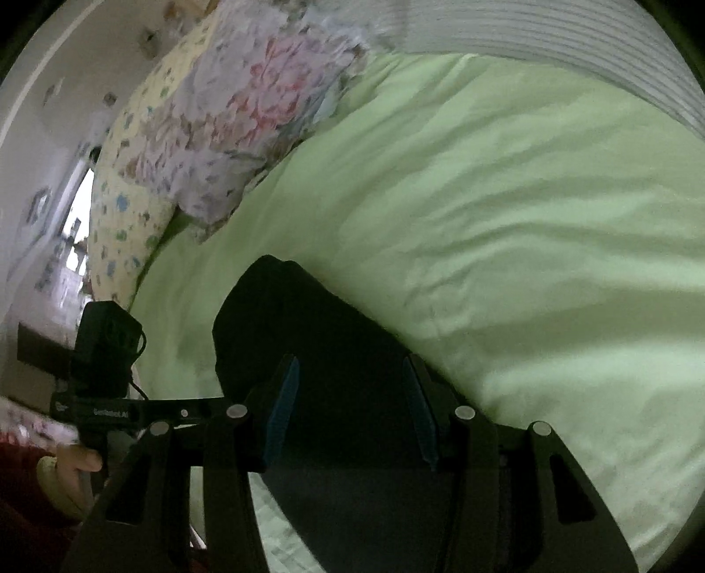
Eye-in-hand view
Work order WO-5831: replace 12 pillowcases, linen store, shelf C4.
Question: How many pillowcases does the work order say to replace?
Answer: 12 pillowcases

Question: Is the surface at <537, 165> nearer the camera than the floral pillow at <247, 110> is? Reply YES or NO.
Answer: YES

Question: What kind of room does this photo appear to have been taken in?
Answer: A bedroom

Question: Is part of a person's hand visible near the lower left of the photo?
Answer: Yes, part of a hand can be seen there.

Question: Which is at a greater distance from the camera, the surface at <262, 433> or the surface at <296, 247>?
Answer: Looks like the surface at <296, 247>.

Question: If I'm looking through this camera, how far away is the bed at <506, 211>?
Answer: Maybe 15.2cm.

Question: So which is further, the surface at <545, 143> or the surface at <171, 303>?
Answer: My answer is the surface at <171, 303>.

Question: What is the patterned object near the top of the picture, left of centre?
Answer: It is a pillow with a floral pattern.

